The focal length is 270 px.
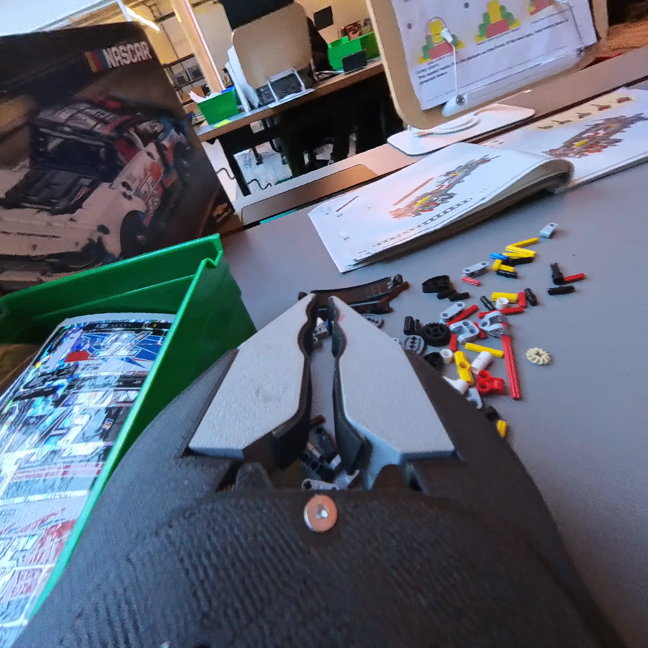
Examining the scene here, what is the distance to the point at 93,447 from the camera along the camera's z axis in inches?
6.26

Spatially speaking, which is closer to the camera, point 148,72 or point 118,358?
point 118,358

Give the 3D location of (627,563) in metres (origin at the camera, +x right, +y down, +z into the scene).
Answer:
(0.127, 0.100, 0.114)

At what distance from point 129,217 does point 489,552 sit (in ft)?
1.548

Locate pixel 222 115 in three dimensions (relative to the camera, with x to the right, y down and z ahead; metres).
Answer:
(-0.563, -1.162, 1.513)

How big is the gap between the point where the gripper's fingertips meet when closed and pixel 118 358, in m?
0.170

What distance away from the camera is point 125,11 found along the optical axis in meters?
4.303

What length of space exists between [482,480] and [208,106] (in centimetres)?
196.7

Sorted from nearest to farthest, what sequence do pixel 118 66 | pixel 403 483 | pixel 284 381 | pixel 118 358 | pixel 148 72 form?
pixel 403 483 < pixel 284 381 < pixel 118 358 < pixel 118 66 < pixel 148 72

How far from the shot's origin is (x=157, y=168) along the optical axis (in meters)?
0.397

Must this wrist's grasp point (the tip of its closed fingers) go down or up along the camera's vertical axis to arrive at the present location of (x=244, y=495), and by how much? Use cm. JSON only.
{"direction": "down", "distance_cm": 4.8}

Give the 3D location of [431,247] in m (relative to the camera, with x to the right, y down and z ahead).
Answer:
(0.117, -0.083, 0.296)

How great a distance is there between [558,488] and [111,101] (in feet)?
1.843

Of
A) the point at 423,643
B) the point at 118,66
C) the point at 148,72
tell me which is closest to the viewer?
the point at 423,643

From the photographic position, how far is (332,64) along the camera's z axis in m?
1.753

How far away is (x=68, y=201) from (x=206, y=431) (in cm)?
39.4

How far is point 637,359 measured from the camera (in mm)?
166

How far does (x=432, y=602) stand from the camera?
0.132 ft

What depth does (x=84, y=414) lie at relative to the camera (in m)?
0.174

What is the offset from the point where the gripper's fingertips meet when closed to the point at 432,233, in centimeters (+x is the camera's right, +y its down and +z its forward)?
(11.8, -8.3, 14.3)

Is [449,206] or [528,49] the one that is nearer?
[449,206]

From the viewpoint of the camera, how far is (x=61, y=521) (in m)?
0.133

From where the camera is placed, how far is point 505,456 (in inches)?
2.48

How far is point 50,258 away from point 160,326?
0.189 m

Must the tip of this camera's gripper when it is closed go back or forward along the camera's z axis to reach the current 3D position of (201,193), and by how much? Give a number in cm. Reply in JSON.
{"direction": "forward", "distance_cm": 31.2}

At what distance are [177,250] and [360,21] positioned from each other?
20.505ft

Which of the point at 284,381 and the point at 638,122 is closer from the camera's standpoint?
the point at 284,381
